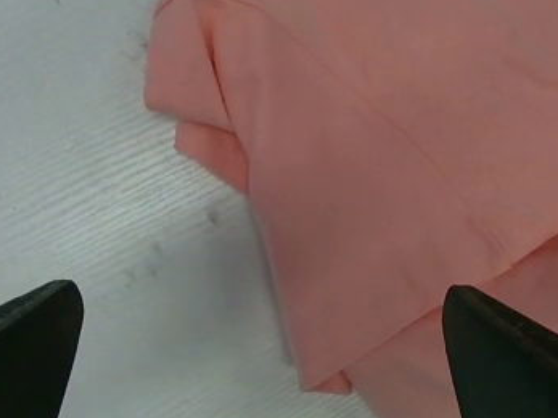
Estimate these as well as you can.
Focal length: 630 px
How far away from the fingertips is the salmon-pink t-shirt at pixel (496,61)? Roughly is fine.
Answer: 21 cm
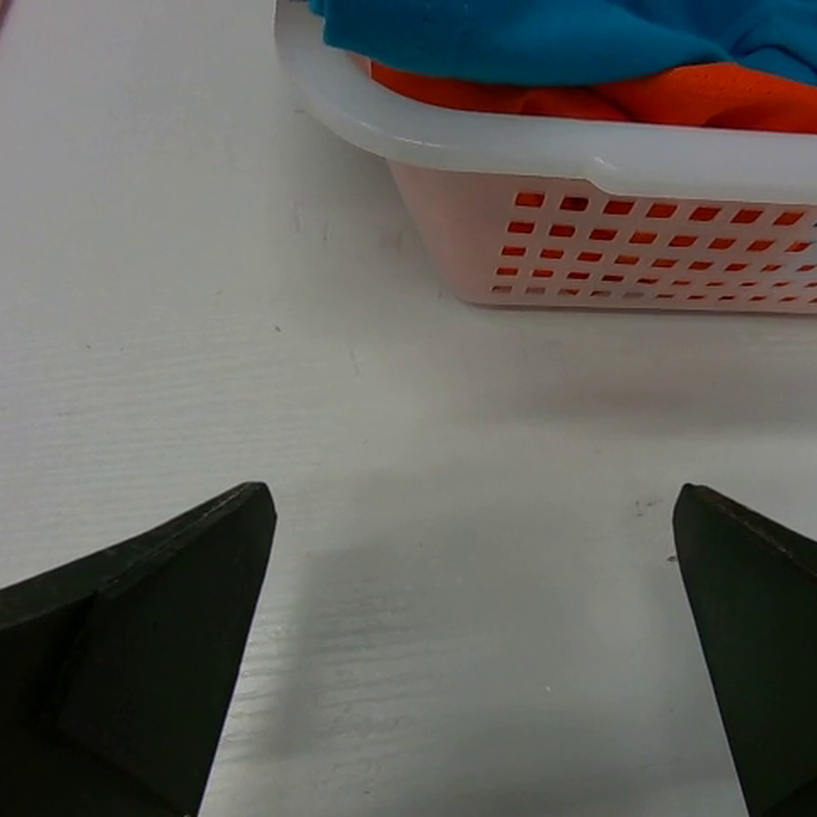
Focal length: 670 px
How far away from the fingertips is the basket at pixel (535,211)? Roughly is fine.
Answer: 7 cm
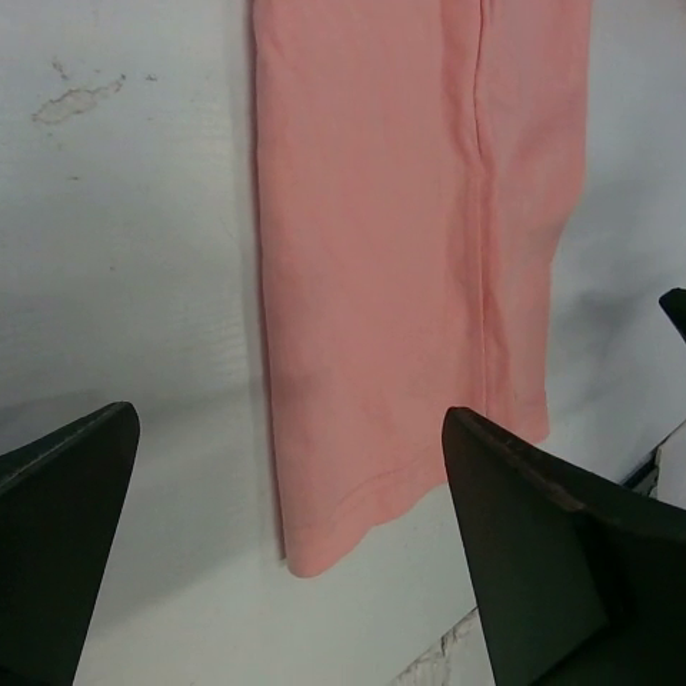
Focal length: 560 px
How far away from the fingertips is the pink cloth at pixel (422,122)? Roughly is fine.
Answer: 15 cm
